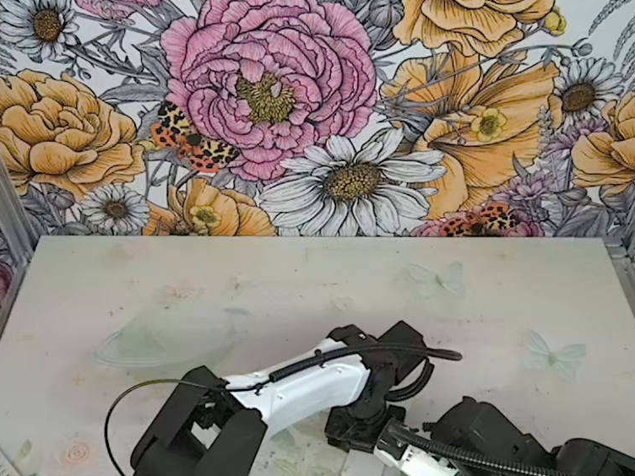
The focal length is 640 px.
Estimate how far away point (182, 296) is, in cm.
115.8
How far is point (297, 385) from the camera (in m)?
0.633
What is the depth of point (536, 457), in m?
0.585
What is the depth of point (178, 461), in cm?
58.7
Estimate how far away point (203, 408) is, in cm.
61.0
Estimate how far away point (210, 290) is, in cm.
116.5
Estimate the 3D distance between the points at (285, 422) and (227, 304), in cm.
54.8
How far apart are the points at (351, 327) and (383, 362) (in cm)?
6.7
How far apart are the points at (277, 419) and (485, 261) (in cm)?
75.6
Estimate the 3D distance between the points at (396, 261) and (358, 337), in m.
0.513
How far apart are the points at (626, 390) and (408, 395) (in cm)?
42.5
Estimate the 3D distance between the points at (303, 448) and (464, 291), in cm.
43.3
